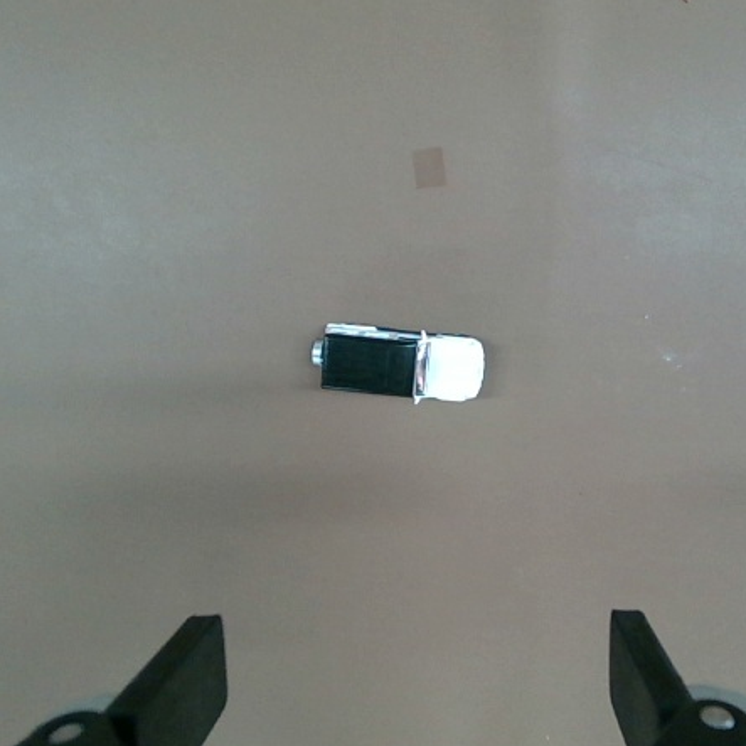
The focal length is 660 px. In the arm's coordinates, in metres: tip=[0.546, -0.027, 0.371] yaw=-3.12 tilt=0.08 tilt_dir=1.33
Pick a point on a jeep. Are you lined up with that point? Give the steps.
Jeep: pixel (403, 364)
Where the gripper would land: (458, 382)
Error right in the picture ≈ -0.042 m
Error up in the picture ≈ 0.018 m
Picture right, in the arm's axes = (cos(yaw), sin(yaw)) = (cos(-3.12), sin(-3.12)) = (-1.000, -0.022)
Picture up, in the arm's axes = (-sin(yaw), cos(yaw)) = (0.022, -1.000)
Move = error right * picture right + error up * picture up = -0.042 * (-1.000, -0.022) + 0.018 * (0.022, -1.000) = (0.042, -0.017) m
Goal = tip + move = (0.546, -0.027) + (0.042, -0.017) = (0.588, -0.044) m
Length of the move = sqrt(0.042^2 + (-0.017)^2) = 0.045 m
Lined up (within 0.02 m)? 0.045 >= 0.02, so no
